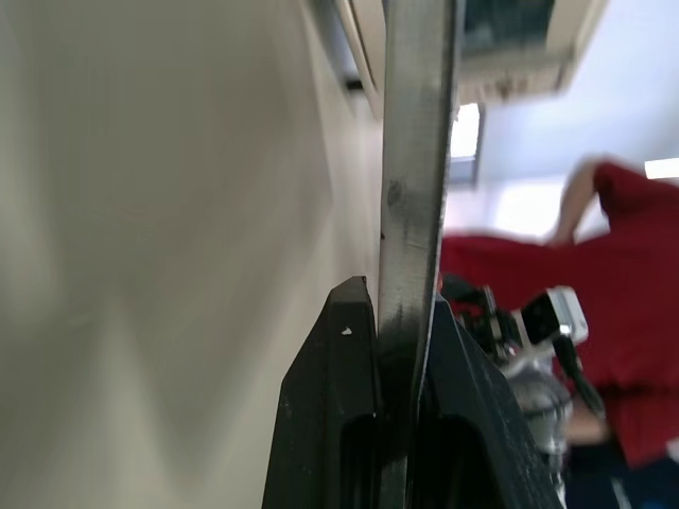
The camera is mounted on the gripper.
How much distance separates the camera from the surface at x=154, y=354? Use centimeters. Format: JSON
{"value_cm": 11.7}

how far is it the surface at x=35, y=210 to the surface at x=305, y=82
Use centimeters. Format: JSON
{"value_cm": 22.4}

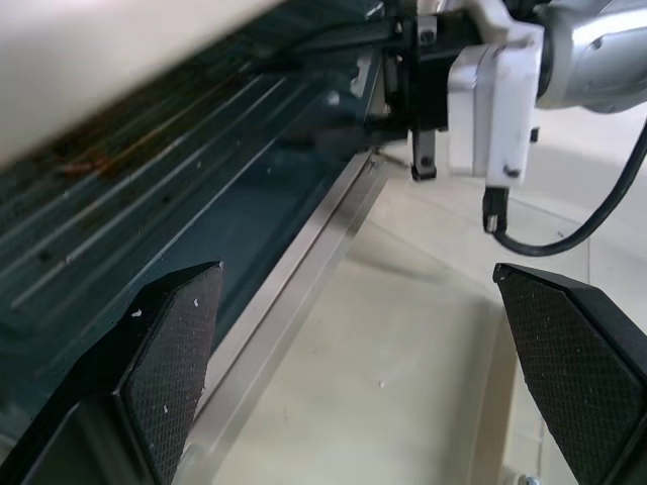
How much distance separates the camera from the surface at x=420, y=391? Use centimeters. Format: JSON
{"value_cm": 21.5}

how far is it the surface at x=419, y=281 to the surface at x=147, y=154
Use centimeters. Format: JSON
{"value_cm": 17.6}

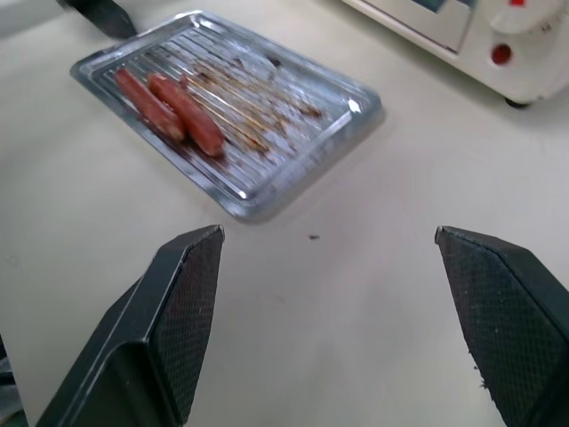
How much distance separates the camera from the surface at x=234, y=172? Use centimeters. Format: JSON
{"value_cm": 22.9}

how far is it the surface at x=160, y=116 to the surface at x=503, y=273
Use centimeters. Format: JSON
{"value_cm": 22.9}

